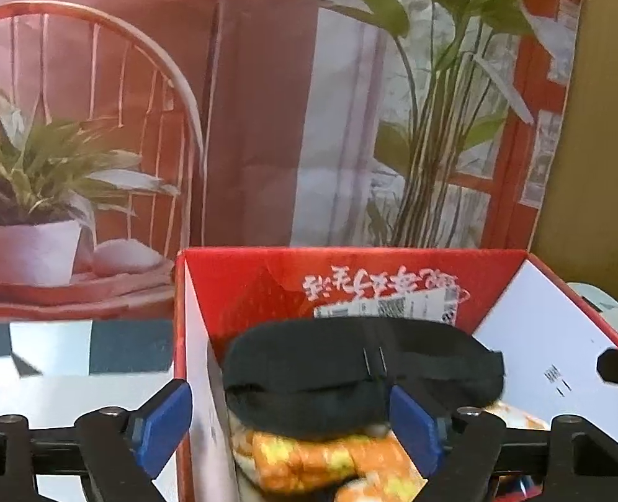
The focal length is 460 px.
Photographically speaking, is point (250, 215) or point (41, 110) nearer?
point (41, 110)

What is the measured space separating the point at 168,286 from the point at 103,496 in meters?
0.502

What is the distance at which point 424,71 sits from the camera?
501 millimetres

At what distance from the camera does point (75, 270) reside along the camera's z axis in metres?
0.494

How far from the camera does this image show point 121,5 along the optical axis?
1.239 feet

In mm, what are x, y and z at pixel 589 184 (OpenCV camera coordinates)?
(428, -106, 598)

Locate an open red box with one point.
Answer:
(198, 356)

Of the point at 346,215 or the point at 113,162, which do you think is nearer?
the point at 113,162

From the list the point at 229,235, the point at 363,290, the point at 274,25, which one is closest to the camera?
the point at 363,290

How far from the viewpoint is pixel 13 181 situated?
0.421 metres

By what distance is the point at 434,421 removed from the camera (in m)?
0.097

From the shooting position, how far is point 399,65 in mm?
491

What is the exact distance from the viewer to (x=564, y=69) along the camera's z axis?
1.741 feet

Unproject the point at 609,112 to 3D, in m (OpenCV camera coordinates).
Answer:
(0.440, -0.210, 0.545)

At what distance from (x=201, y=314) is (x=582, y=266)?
2.024 feet

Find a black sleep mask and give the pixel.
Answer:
(359,375)

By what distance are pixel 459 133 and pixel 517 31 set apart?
0.161 metres

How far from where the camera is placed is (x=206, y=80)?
44.3 centimetres
